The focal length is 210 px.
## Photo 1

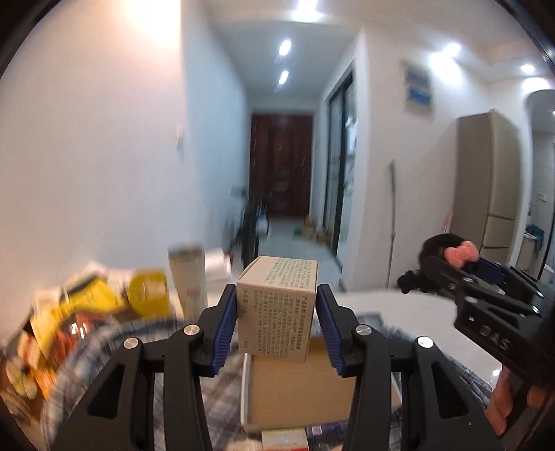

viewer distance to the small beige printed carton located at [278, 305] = 0.1 meters.
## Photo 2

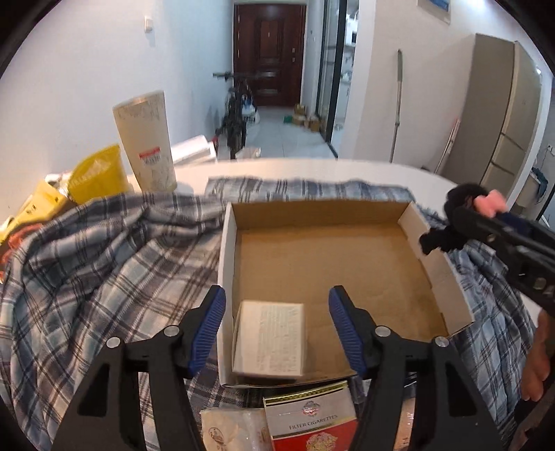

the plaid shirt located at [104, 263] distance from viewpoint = 0.2 meters.
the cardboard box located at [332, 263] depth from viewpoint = 0.2 meters.
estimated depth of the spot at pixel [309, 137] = 2.5 meters.
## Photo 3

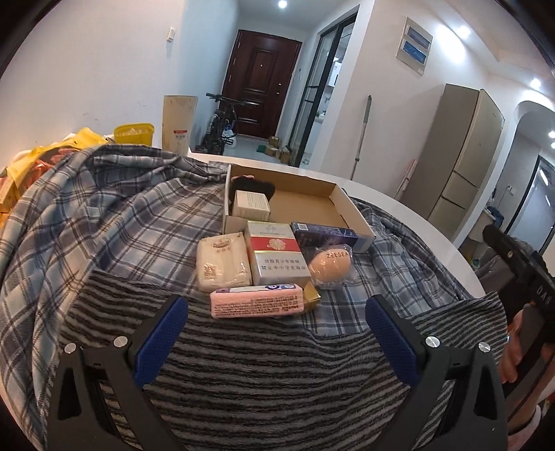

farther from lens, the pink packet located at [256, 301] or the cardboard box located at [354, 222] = The cardboard box.
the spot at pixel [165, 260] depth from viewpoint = 0.2 meters.
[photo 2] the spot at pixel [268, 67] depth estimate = 2.9 meters.
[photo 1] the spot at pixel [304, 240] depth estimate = 3.3 meters.
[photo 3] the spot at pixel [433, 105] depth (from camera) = 1.3 meters.
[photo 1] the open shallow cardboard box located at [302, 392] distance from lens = 0.3 meters.
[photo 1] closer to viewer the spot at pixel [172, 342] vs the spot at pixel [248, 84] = The spot at pixel [172, 342].
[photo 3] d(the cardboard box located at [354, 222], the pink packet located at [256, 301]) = 0.3 meters.
